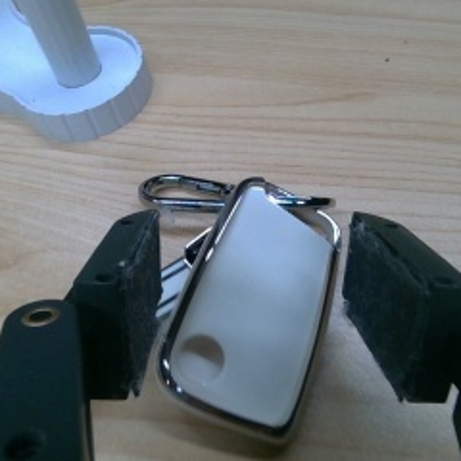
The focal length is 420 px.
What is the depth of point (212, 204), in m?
0.15
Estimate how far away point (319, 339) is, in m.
0.11
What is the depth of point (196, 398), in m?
0.10
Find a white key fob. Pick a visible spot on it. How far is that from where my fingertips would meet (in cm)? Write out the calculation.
Where the fingertips would meet: pixel (253, 254), depth ≈ 11.2 cm
White key fob: pixel (242, 340), depth ≈ 11.1 cm
Ahead = object depth - fingertip depth = 11.1 - 11.2 = -0.1 cm
Right of the fingertips ≈ -0.3 cm
Down from the fingertips ≈ 2.3 cm
Total distance = √(ahead² + right² + down²) = √((-0.1)² + (-0.3)² + 2.3²) = 2.3 cm
